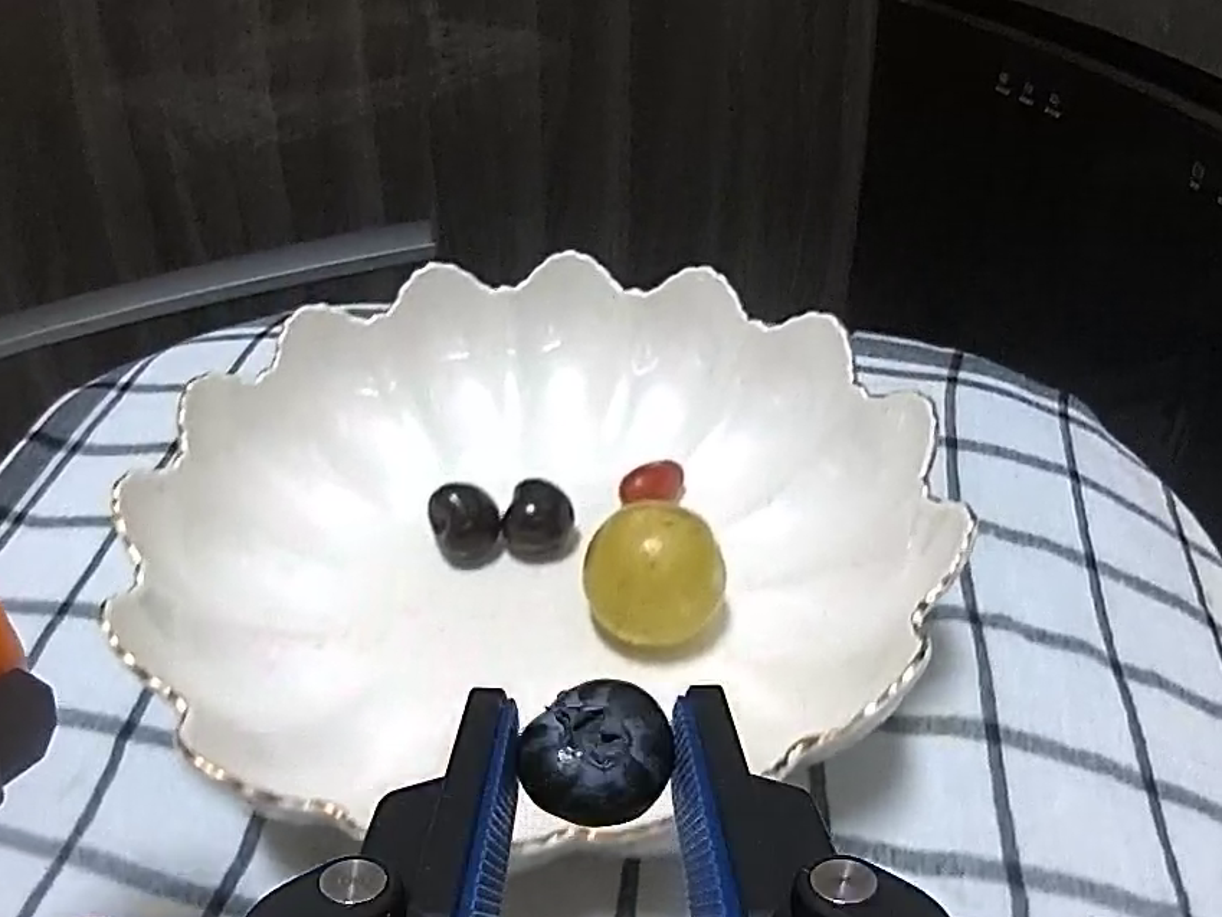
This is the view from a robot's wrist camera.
If a depth image from this camera shows near things brighter, would the yellow-green fruit at pixel (655, 563) appear darker than the blueberry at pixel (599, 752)? Answer: yes
Claim one: the blueberry is bigger than the yellow-green fruit at pixel (655, 563). Claim two: the yellow-green fruit at pixel (655, 563) is bigger than the blueberry. Which claim is false, claim two or claim one? Answer: claim one
For a time-of-flight sensor at the lens, would the yellow-green fruit at pixel (655, 563) or the blueberry return its echo earlier? Answer the yellow-green fruit at pixel (655, 563) or the blueberry. Answer: the blueberry
If a robot planned a grasp for the blueberry assuming it was the size of the yellow-green fruit at pixel (655, 563), would it underestimate or overestimate the object's width? Answer: overestimate
